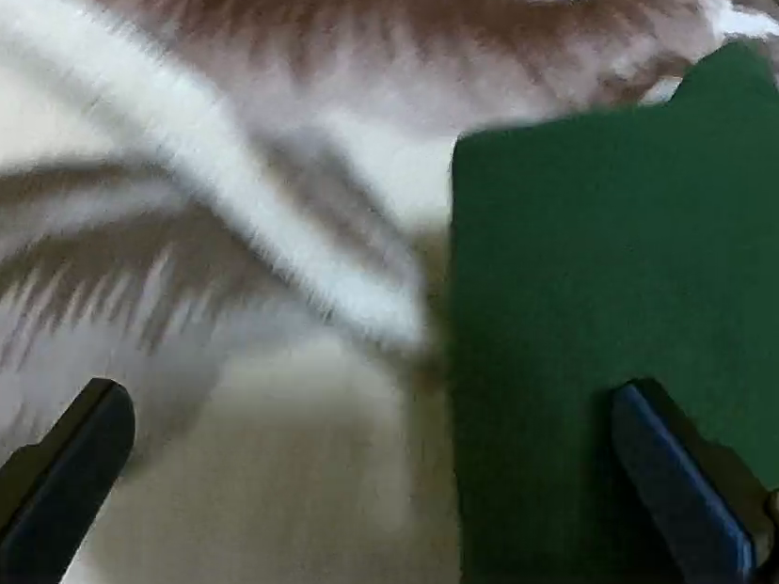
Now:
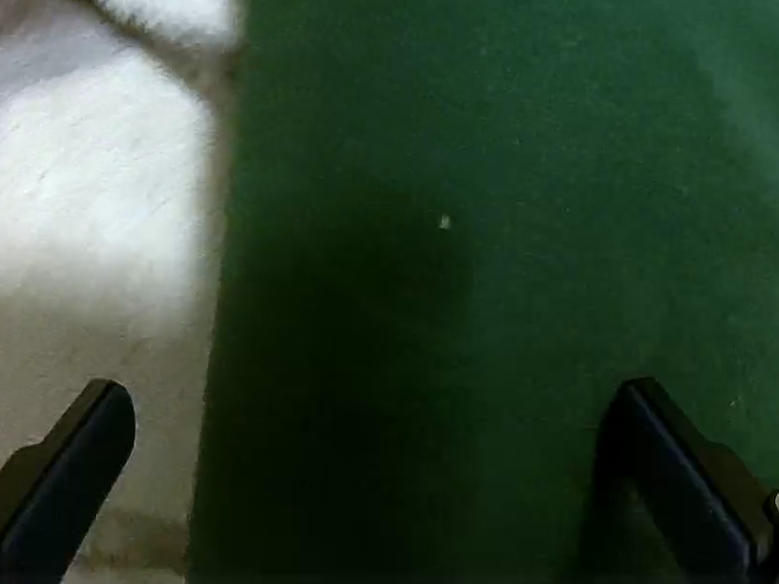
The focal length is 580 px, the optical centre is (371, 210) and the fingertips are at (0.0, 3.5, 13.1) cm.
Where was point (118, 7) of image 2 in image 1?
[322, 303]
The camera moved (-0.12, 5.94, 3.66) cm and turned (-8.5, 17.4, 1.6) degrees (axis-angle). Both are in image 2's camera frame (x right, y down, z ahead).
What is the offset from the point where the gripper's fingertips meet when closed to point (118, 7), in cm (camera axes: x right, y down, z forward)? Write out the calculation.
In image 1: (322, 303)
Lens distortion: too large to triangulate
Estimated depth ≈ 14.3 cm
Right of the camera ≈ -7.0 cm
Down from the camera ≈ -5.7 cm
From the fingertips = (right, down, depth) − fingertips = (-7.0, -5.7, 14.3) − (0.0, 3.5, 13.1) = (-7.0, -9.2, 1.2) cm
Between the fingers? no
